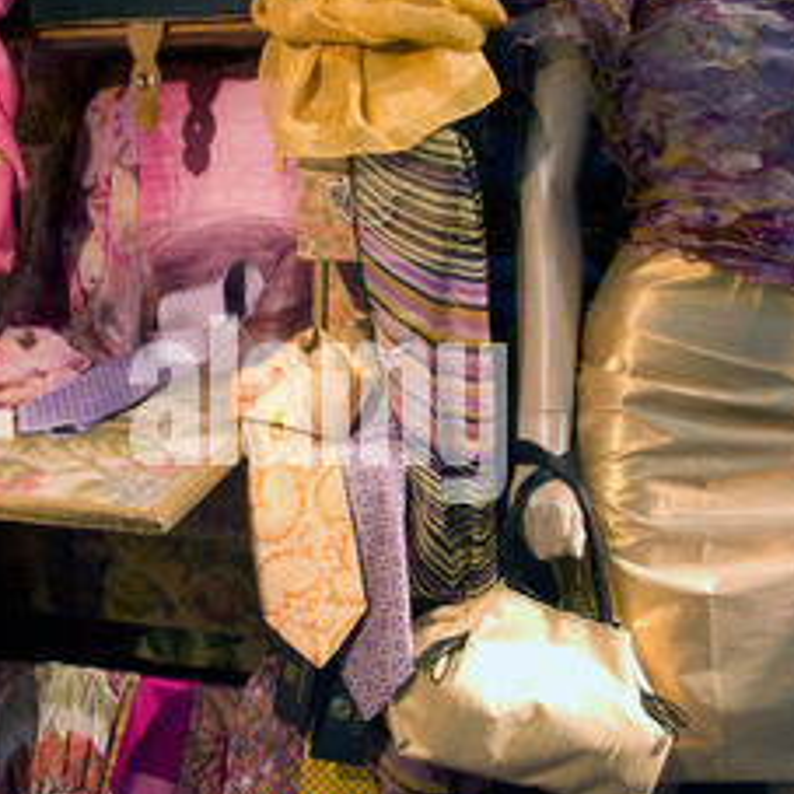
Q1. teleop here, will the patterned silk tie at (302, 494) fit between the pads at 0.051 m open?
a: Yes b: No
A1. b: No

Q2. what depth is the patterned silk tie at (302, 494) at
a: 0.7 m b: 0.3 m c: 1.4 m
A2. c: 1.4 m

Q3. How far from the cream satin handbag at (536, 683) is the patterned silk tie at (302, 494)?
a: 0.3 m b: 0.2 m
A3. a: 0.3 m

